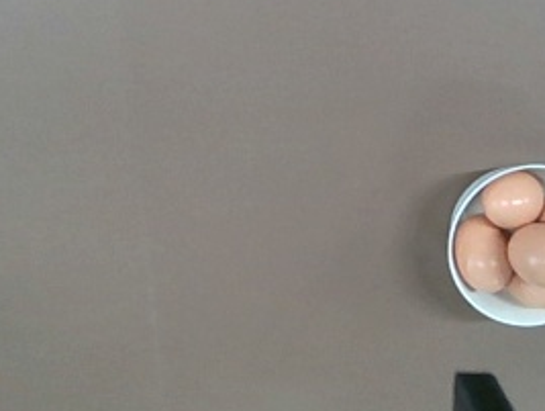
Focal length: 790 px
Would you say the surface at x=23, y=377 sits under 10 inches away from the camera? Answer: no
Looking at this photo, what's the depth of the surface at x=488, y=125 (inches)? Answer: 23.1
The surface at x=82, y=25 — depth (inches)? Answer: 22.3
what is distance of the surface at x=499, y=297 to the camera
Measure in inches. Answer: 23.0
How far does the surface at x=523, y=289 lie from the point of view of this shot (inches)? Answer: 22.4
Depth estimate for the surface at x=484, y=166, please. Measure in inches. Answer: 23.4
